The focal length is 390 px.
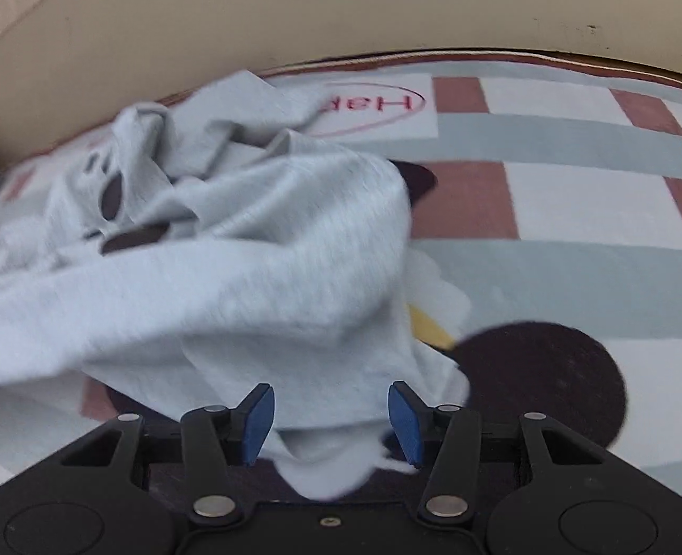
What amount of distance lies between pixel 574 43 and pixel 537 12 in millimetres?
55

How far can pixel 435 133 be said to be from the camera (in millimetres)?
258

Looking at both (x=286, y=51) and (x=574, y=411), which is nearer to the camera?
(x=574, y=411)

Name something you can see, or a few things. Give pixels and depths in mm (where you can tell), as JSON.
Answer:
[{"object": "light grey sweatshirt", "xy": [257, 275]}, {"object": "striped rug", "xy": [574, 191], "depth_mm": 214}]

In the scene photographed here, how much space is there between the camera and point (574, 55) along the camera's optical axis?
314 millimetres

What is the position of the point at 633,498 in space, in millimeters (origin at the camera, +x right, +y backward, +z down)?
(53, -46, 38)

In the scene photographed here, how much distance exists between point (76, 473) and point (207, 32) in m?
0.437

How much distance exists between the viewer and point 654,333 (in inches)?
6.10

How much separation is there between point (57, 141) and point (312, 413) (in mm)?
608

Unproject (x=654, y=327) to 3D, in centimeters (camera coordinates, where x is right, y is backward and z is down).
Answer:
(16.6, -15.7, 2.3)

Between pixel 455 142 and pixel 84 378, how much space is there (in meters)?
0.292

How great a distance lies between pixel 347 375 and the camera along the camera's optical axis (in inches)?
5.90

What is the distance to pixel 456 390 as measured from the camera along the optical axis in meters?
0.161

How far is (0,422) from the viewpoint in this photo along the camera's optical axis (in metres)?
0.201

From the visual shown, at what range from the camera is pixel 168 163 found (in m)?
0.291

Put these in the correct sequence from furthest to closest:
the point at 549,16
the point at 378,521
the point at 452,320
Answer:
the point at 549,16, the point at 452,320, the point at 378,521

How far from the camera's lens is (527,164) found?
23.2 centimetres

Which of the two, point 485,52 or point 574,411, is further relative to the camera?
point 485,52
